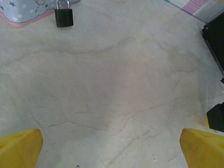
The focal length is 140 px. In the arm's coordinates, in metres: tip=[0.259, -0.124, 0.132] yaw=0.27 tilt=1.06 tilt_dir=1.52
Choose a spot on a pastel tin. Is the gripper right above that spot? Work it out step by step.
Pastel tin: pixel (24, 12)
Going straight down, the gripper lands at: (68, 148)
Offset right in the picture: about -0.098 m
Offset up in the picture: about 0.174 m
Picture right, in the arm's axes = (cos(yaw), sin(yaw)) = (cos(0.27), sin(0.27)) = (0.964, 0.267)
Picture up, in the arm's axes = (-sin(yaw), cos(yaw)) = (-0.267, 0.964)
Move = offset right * picture right + offset up * picture up = -0.098 * (0.964, 0.267) + 0.174 * (-0.267, 0.964) = (-0.141, 0.142) m
Goal = tip + move = (0.259, -0.124) + (-0.141, 0.142) = (0.118, 0.018) m
Distance to move = sqrt((-0.141)^2 + 0.142^2) = 0.200 m
Lined up (within 0.02 m)? 0.200 >= 0.02, so no
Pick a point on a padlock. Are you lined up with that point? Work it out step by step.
Padlock: pixel (63, 18)
Going straight down, the gripper lands at: (68, 148)
Offset right in the picture: about -0.045 m
Offset up in the picture: about 0.204 m
Picture right, in the arm's axes = (cos(yaw), sin(yaw)) = (cos(0.27), sin(0.27)) = (0.964, 0.267)
Picture up, in the arm's axes = (-sin(yaw), cos(yaw)) = (-0.267, 0.964)
Move = offset right * picture right + offset up * picture up = -0.045 * (0.964, 0.267) + 0.204 * (-0.267, 0.964) = (-0.098, 0.185) m
Goal = tip + move = (0.259, -0.124) + (-0.098, 0.185) = (0.161, 0.061) m
Distance to move = sqrt((-0.098)^2 + 0.185^2) = 0.209 m
Lined up (within 0.02 m)? 0.209 >= 0.02, so no
